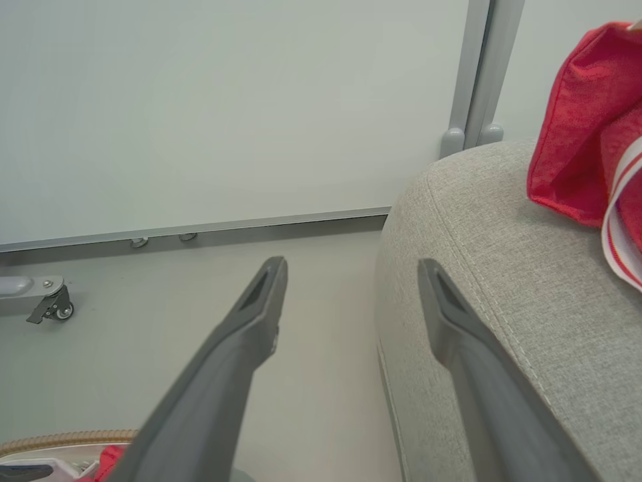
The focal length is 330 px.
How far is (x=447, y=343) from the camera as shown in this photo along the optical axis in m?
0.080

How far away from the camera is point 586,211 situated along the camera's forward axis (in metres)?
0.189

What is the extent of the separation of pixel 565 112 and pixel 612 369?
133 millimetres

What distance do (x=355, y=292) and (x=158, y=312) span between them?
0.374m

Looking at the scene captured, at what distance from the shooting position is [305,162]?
0.599 metres

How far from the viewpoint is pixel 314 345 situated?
547 millimetres

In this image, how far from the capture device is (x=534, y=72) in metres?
0.504

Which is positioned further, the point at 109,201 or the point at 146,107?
the point at 109,201

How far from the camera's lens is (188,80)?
0.499m

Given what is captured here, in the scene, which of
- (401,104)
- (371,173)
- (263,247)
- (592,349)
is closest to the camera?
(592,349)

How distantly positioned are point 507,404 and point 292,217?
0.637 m

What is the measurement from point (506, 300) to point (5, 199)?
830 millimetres

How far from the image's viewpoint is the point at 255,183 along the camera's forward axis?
0.624m

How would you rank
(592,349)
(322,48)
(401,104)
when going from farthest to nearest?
1. (401,104)
2. (322,48)
3. (592,349)

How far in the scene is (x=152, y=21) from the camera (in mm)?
444

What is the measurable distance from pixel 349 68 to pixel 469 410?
52.4 cm

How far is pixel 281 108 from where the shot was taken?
53.3 centimetres

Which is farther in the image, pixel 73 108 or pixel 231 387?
pixel 73 108

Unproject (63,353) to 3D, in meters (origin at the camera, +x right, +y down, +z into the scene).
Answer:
(-0.450, 0.198, 0.582)

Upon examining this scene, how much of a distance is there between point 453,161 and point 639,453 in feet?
0.812

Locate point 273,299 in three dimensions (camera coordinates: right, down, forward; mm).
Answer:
(-13, 17, 94)

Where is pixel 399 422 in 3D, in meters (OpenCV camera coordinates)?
(0.075, 0.173, 0.306)

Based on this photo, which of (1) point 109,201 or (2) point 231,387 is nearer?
(2) point 231,387
